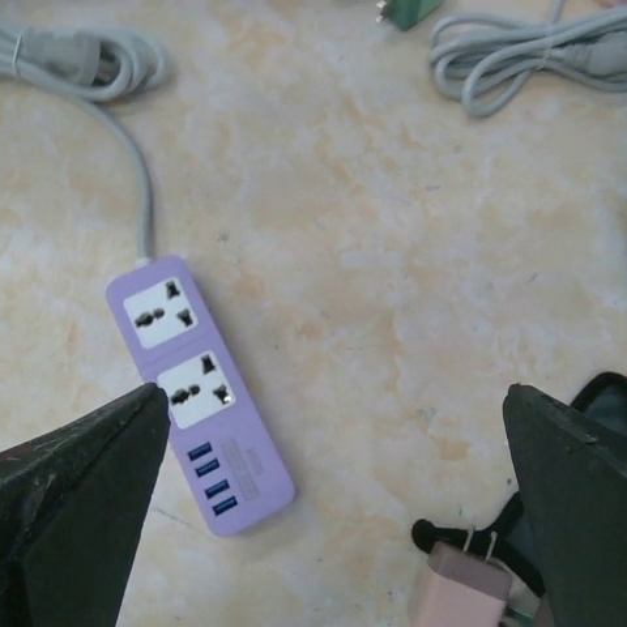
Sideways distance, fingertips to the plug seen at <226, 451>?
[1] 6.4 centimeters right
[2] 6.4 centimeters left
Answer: [2]
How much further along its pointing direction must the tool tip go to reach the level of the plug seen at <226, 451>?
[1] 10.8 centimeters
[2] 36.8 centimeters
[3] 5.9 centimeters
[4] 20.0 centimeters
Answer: [3]
